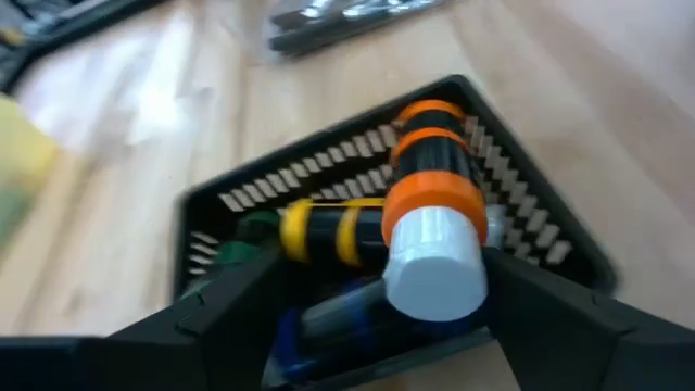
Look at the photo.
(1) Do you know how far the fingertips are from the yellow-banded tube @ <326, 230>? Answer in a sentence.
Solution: That's about 5.8 cm.
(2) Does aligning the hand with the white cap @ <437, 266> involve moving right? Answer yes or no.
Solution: yes
